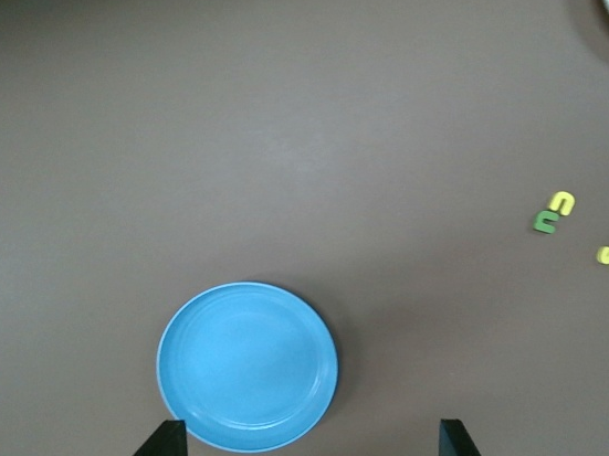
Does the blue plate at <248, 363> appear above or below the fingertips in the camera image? Above.
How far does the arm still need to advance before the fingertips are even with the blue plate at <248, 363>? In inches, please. Approximately 12.5 in.
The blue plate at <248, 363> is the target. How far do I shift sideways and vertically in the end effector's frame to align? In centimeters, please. Left by 9.7 cm, down by 7.7 cm.
